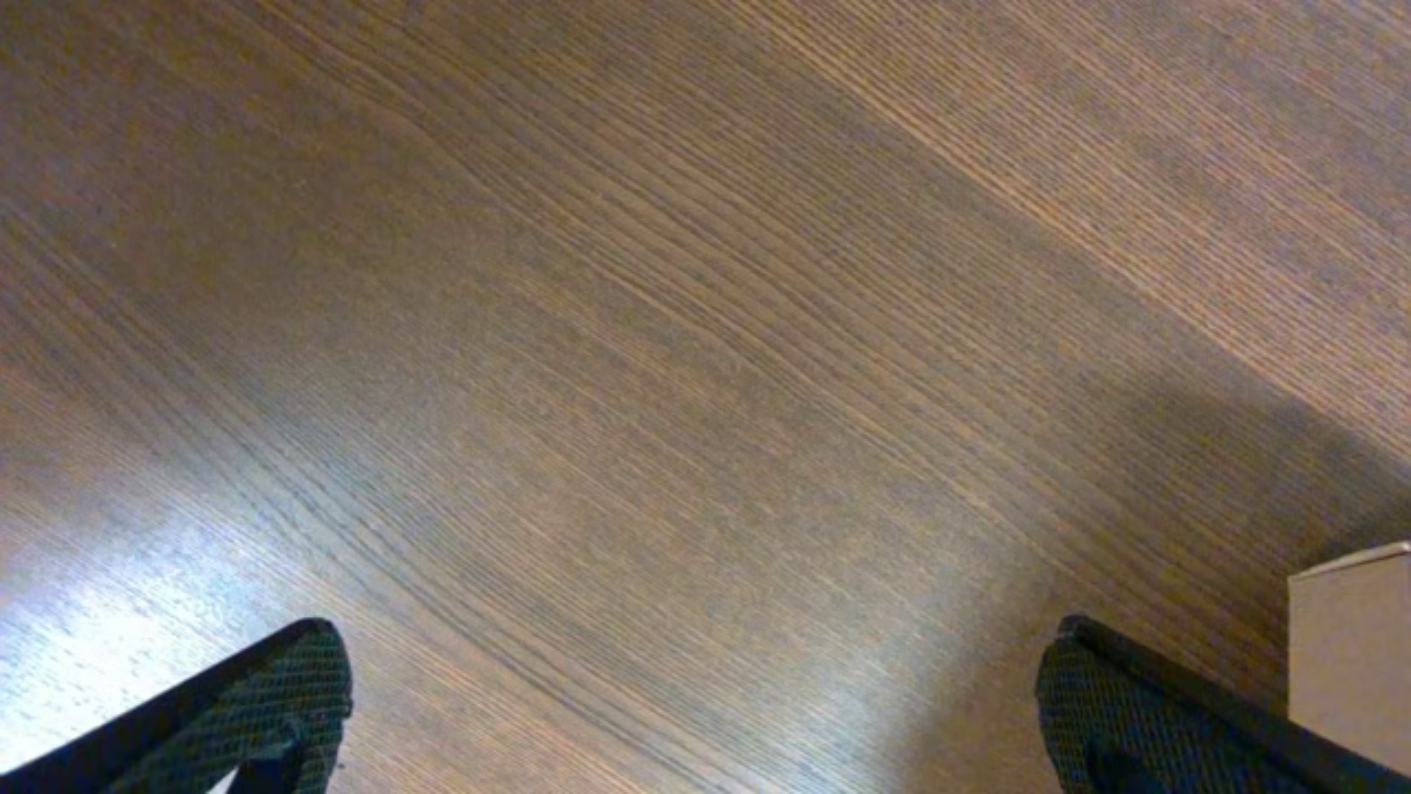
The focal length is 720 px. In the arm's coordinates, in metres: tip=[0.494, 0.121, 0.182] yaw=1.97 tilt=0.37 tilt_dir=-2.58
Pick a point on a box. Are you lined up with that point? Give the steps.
Box: pixel (1350, 596)
Spot straight below the gripper: (735, 437)
Gap right in the picture ≈ 0.213 m
Gap up in the picture ≈ -0.045 m
Picture right, in the arm's axes = (cos(yaw), sin(yaw)) = (cos(1.97), sin(1.97)) = (-0.389, 0.921)
Picture up, in the arm's axes = (-sin(yaw), cos(yaw)) = (-0.921, -0.389)
Move = gap right · picture right + gap up · picture up = 0.213 · (-0.389, 0.921) + (-0.045) · (-0.921, -0.389) = (-0.041, 0.214) m
New position = tip + move = (0.494, 0.121) + (-0.041, 0.214) = (0.453, 0.335) m
Length of the move = √((-0.041)² + 0.214²) = 0.218 m
Lined up (within 0.02 m)? 0.218 ≥ 0.02, so no
